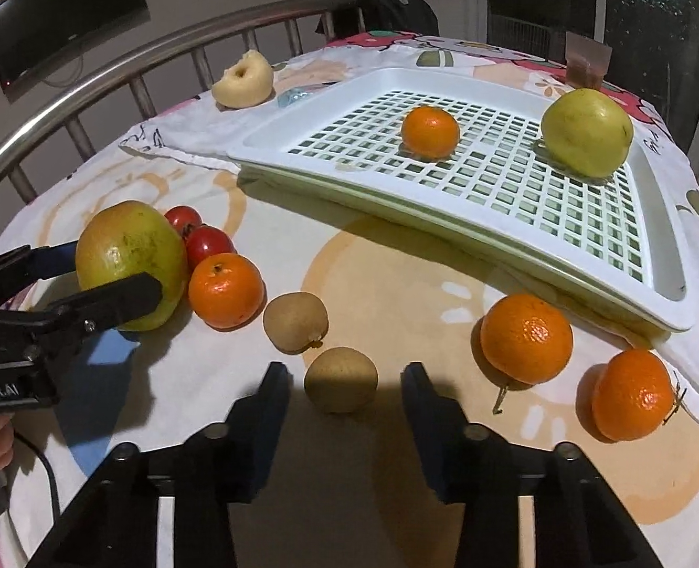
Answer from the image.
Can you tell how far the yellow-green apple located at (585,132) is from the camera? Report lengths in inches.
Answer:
6.2 inches.
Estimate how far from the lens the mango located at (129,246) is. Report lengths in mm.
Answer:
117 millimetres.
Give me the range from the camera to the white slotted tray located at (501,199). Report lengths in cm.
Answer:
17.6 centimetres.
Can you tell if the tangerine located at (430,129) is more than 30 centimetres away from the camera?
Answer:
No.
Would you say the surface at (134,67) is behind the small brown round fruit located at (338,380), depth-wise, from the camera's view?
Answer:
Yes.
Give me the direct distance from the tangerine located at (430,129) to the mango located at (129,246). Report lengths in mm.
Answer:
185 millimetres.
